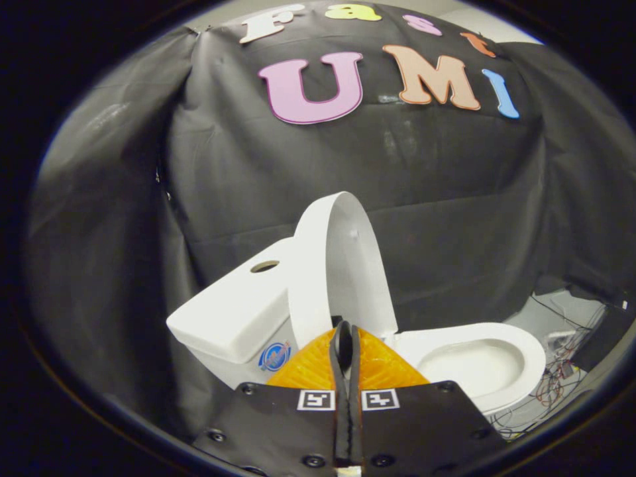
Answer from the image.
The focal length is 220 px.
The camera's distance to the open bowl at <505, 340> comes out to 30.0 centimetres.
The white tank at <233, 312> lies at roughly 19.6 centimetres from the camera.
The spot at pixel <279, 165> is at a depth of 57.5 centimetres.
The distance between the lens and the spot at pixel <310, 169> is 58.3 centimetres.
